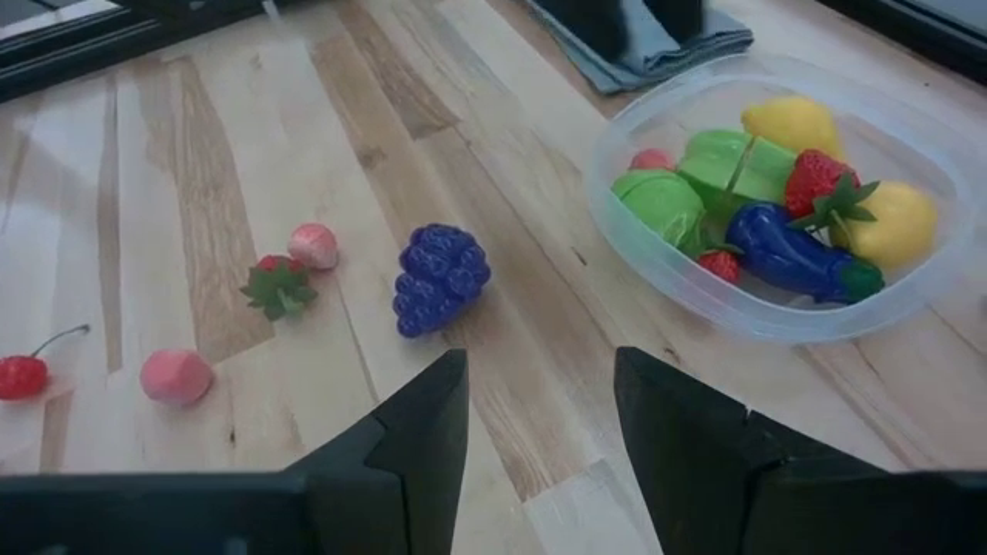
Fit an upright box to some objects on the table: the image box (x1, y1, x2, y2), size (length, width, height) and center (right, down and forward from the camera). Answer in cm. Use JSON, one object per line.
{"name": "purple toy grapes", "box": [393, 224, 490, 338], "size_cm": [5.5, 4.1, 4.6], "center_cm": [-2.7, 0.9, 26.9]}

